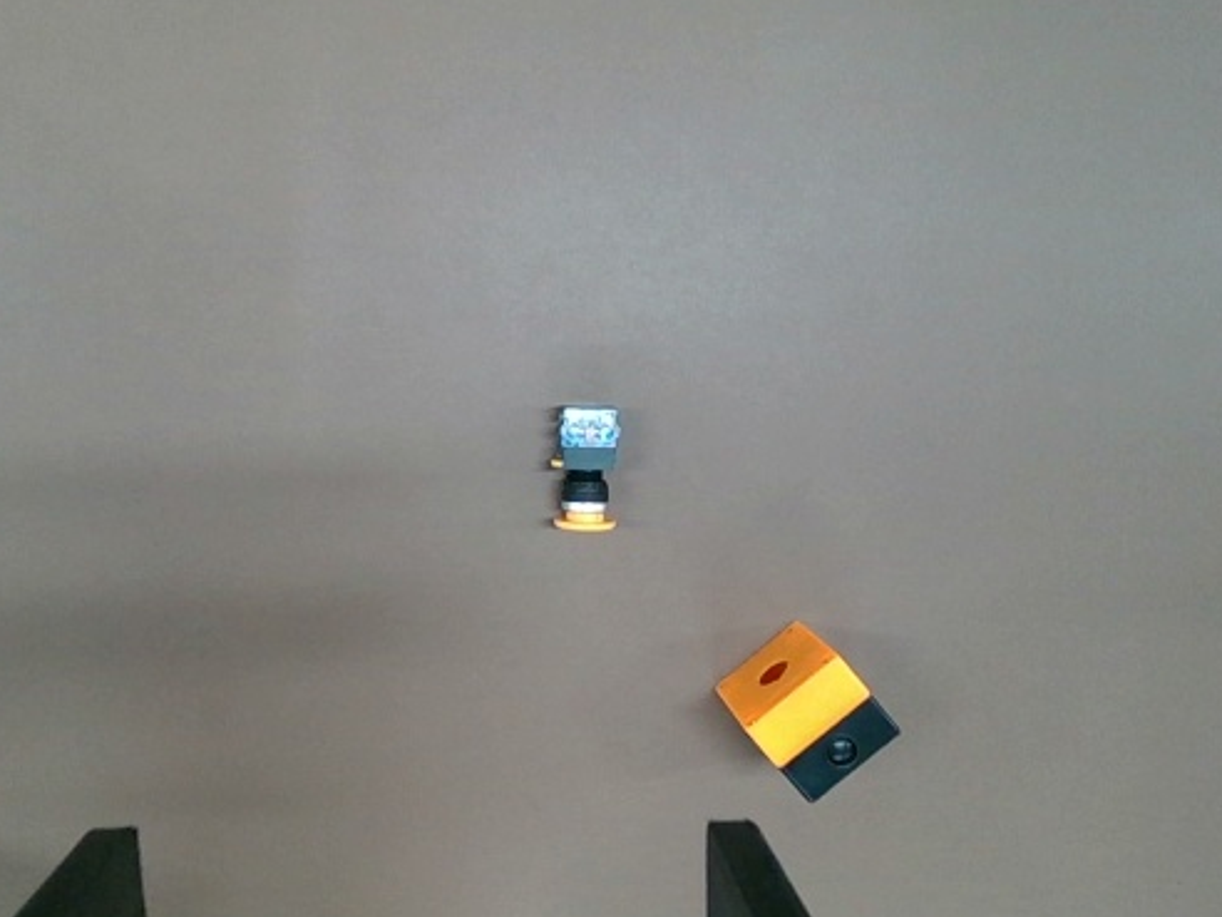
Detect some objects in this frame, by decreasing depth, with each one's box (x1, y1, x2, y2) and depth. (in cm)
small toy figure: [551, 405, 621, 532], 58.8 cm
orange and black block: [715, 621, 899, 800], 56.8 cm

